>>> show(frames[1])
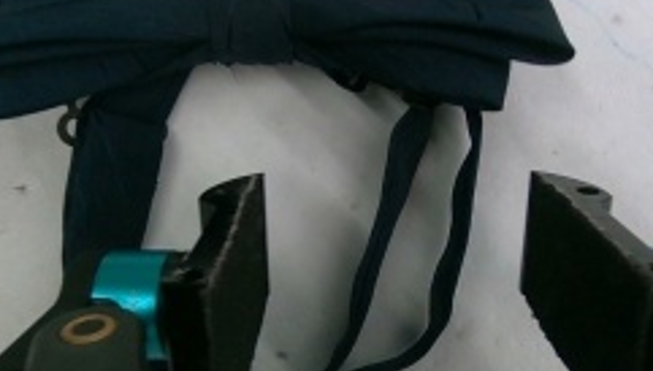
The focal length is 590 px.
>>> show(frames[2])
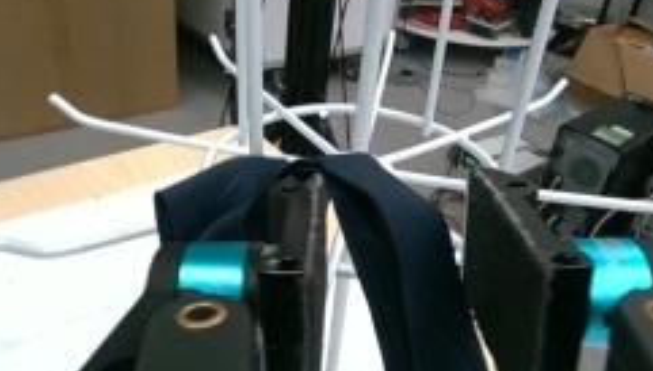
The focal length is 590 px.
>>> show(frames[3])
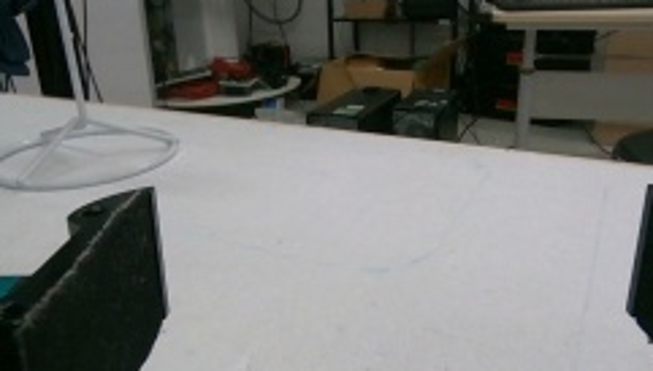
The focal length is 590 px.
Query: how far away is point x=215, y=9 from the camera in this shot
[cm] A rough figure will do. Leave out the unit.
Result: 332
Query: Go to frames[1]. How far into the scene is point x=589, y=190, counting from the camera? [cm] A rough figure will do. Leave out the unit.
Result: 9
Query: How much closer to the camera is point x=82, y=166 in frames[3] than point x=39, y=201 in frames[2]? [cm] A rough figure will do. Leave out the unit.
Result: 9
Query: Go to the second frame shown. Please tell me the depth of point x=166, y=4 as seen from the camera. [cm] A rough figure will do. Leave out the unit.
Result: 188
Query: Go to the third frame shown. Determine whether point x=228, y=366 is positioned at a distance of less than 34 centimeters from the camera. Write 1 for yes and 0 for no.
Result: 1
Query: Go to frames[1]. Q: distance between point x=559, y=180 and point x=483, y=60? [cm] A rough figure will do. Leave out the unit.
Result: 3
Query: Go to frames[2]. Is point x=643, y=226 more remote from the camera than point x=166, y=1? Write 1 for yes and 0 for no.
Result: 0
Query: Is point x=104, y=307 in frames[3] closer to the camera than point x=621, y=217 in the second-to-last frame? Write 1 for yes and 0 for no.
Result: 1
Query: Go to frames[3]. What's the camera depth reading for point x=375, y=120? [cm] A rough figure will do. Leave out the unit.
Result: 183
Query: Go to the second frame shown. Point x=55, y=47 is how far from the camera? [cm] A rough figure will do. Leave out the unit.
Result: 176
